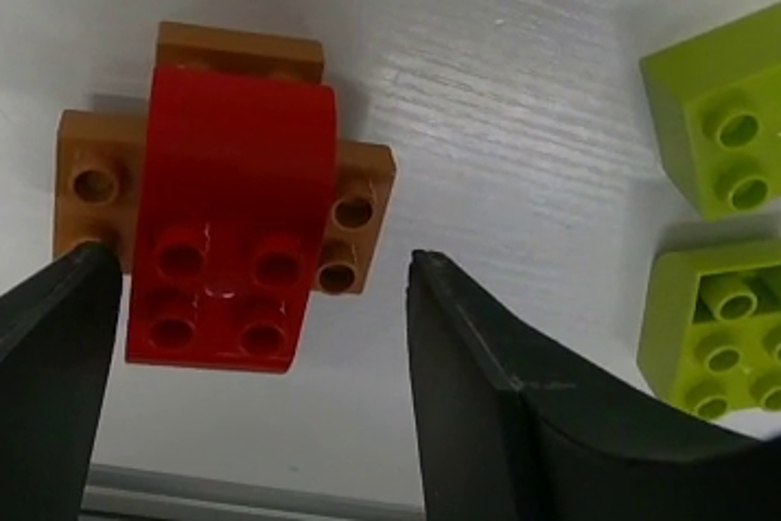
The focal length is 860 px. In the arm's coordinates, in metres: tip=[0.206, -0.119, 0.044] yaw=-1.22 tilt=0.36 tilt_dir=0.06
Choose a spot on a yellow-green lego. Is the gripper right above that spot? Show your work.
Yellow-green lego: at (751, 101)
Spot straight below the gripper: (251, 265)
Gap right in the image ≈ 0.095 m
Gap up in the image ≈ 0.019 m
Image right, in the arm's axes = (cos(yaw), sin(yaw)) = (cos(-1.22), sin(-1.22)) = (0.344, -0.939)
Image up, in the arm's axes = (-sin(yaw), cos(yaw)) = (0.939, 0.344)
Move = gap right · image right + gap up · image up = 0.095 · (0.344, -0.939) + 0.019 · (0.939, 0.344) = (0.051, -0.083) m
New position = tip + move = (0.206, -0.119) + (0.051, -0.083) = (0.257, -0.202) m
Distance to move = √(0.051² + (-0.083)²) = 0.097 m
Lined up (within 0.02 m)? 0.097 ≥ 0.02, so no
